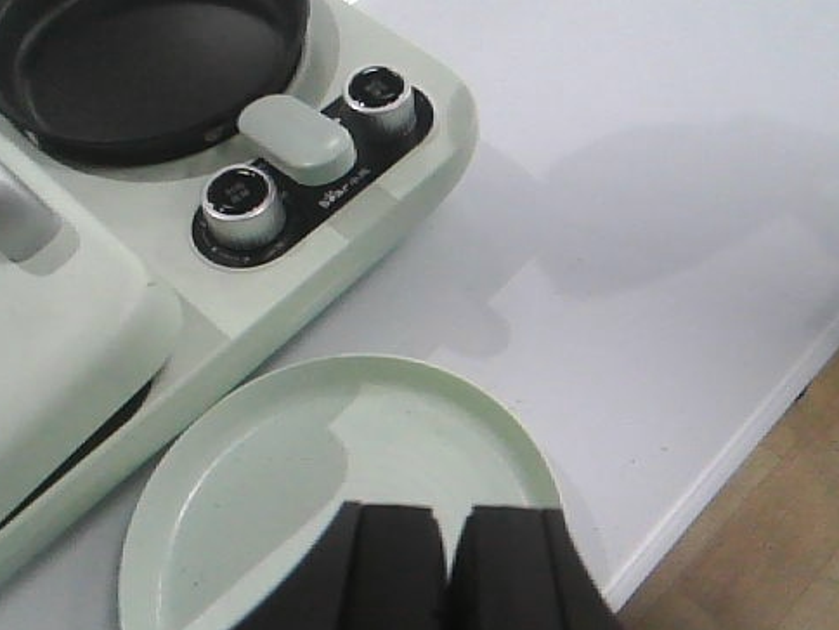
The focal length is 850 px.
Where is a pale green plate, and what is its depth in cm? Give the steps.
Pixel: (299, 467)
Edges: (120, 565), (505, 407)
Apparent span = √((505 - 120)² + (565 - 407)²) = 416 px
True span ≈ 17.4 cm
Depth = focal length · true span / apparent span = 850 · 17.4 / 416 = 35.6 cm
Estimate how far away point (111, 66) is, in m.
0.44
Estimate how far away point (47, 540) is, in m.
0.34
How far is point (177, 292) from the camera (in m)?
0.37
